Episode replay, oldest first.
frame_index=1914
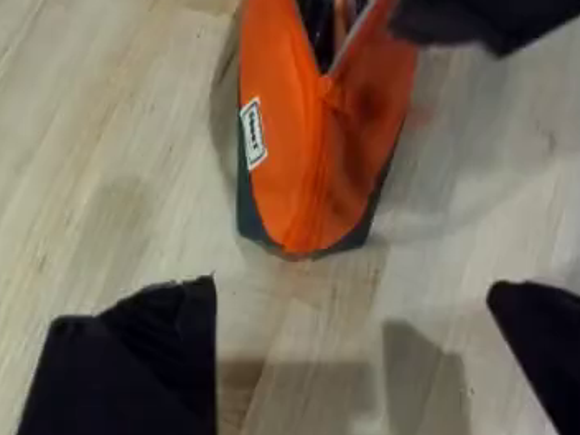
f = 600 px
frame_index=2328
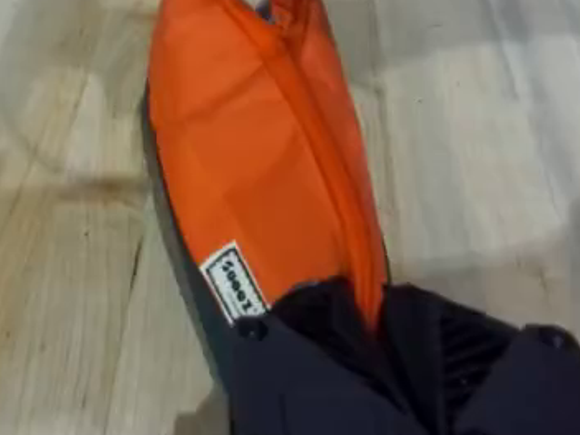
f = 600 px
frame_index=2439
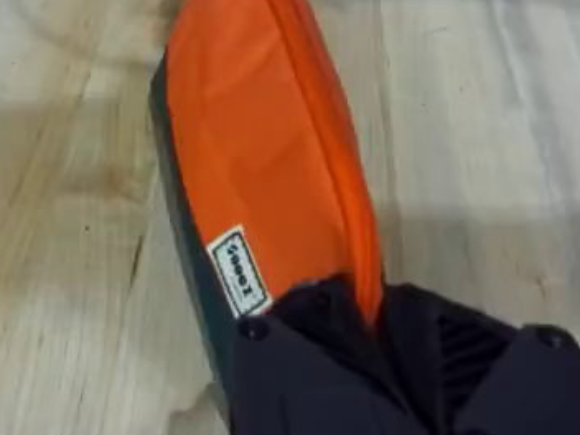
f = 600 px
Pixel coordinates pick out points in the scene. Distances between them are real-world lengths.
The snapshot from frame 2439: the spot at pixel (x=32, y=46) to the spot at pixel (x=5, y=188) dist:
105 mm
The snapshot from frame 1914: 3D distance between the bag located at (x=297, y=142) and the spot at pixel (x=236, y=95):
112 mm
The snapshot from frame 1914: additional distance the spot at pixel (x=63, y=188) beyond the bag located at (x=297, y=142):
65 mm
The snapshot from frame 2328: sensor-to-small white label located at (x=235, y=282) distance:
207 mm
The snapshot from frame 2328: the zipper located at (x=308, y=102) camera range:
213 mm
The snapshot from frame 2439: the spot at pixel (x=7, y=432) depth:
223 mm
